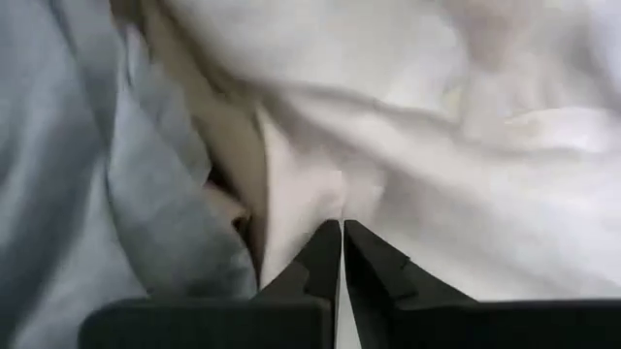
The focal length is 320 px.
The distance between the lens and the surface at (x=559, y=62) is 15.7 cm.
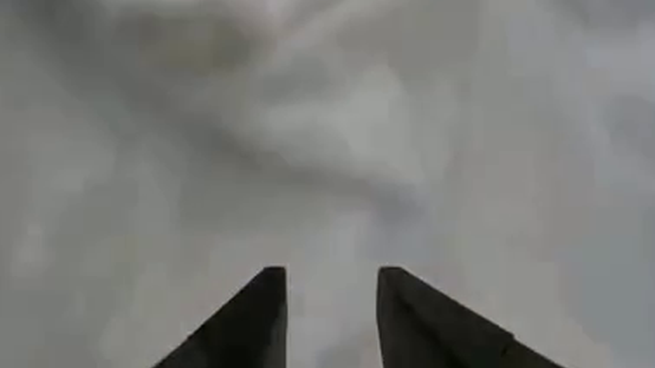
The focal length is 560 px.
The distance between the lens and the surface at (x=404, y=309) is 8.8 cm.
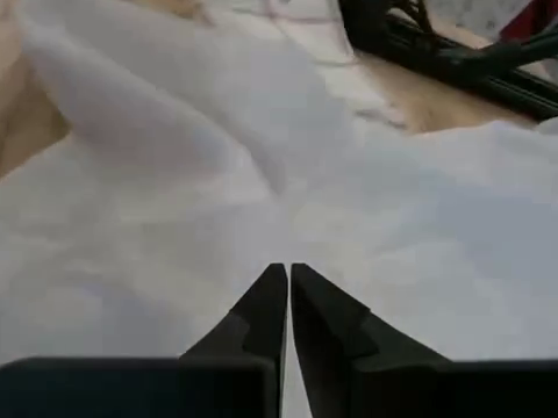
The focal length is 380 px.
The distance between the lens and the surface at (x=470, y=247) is 27.8 cm.
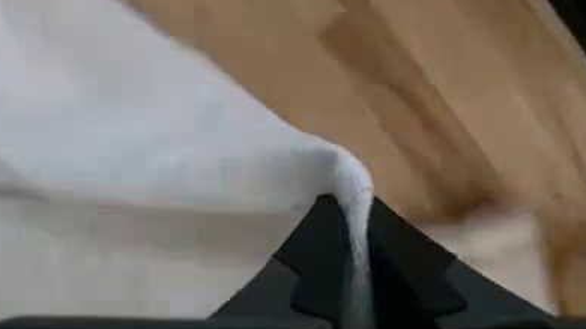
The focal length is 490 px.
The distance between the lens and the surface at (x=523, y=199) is 33.8 cm.
